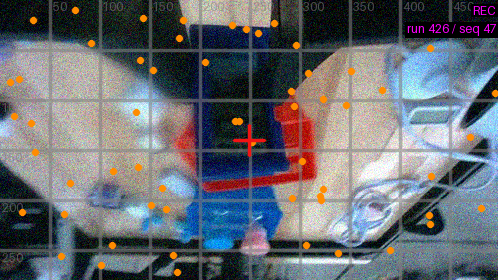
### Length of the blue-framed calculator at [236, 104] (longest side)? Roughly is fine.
58 millimetres end to end.

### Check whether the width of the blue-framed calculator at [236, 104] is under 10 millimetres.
no

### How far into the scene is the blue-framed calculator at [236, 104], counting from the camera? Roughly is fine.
About 93 millimetres.

